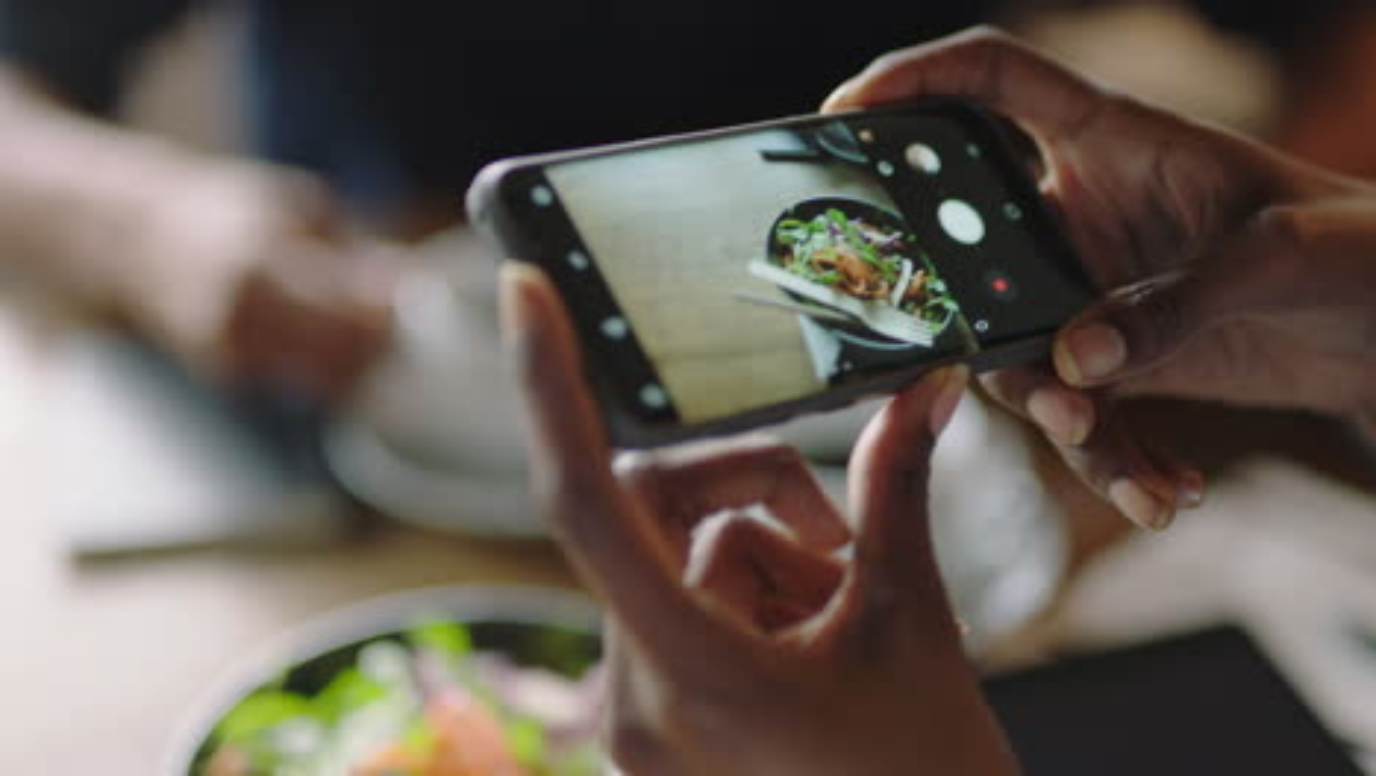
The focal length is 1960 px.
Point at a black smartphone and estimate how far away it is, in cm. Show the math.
Pixel: (786, 260)
Opposite edges: (504, 254), (1068, 248)
Span in pixels = sqrt((1068 - 504)^2 + (254 - 248)^2) = 564 px
Physical span: about 14.3 cm
Depth = focal length * physical span / span in pixels = 1960 * 14.3 / 564 = 49.7 cm
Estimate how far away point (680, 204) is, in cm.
49.4
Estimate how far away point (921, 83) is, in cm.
57.5
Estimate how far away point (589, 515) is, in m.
0.42
